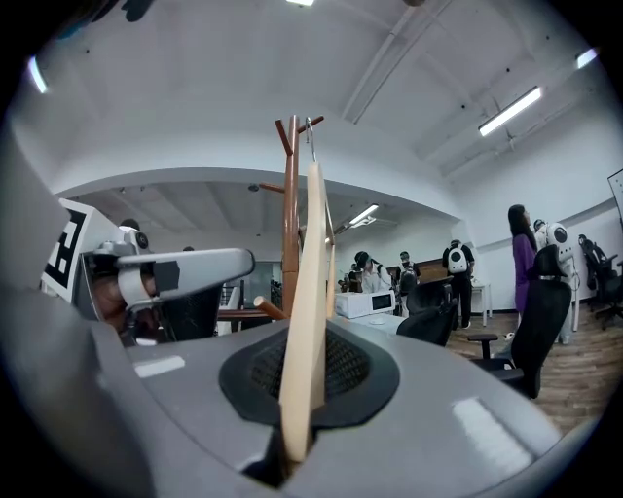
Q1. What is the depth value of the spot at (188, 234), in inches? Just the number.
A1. 200.8

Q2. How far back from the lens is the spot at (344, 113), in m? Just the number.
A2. 1.617

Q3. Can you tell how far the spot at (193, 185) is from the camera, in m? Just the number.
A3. 3.034

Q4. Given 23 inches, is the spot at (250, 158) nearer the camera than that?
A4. No

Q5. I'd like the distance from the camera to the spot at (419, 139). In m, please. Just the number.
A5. 1.943

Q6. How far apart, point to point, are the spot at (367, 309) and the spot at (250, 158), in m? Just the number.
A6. 1.975

